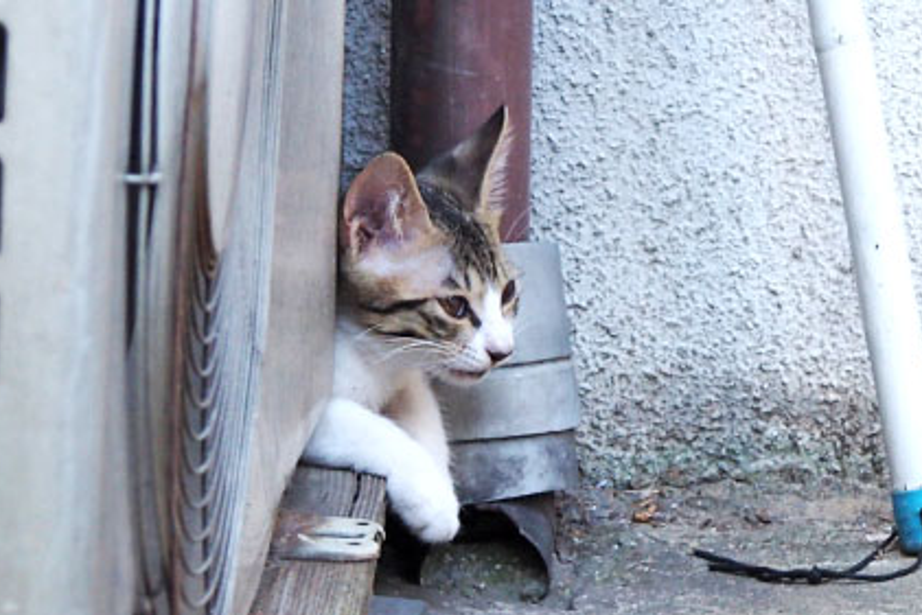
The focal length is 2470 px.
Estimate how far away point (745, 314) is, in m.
1.640
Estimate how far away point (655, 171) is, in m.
1.627
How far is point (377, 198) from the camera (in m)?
1.442
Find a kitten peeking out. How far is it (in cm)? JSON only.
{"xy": [419, 318], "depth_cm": 148.8}
